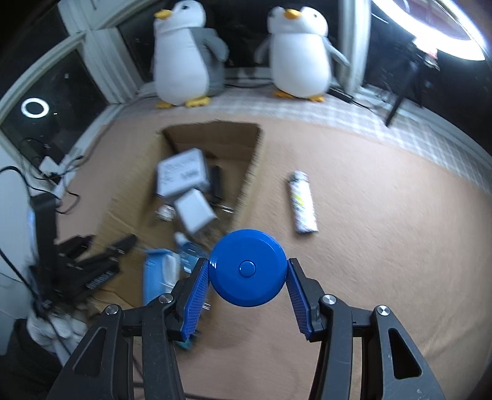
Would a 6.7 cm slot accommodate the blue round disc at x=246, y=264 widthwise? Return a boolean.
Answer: true
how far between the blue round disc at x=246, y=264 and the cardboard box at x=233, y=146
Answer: approximately 19 cm
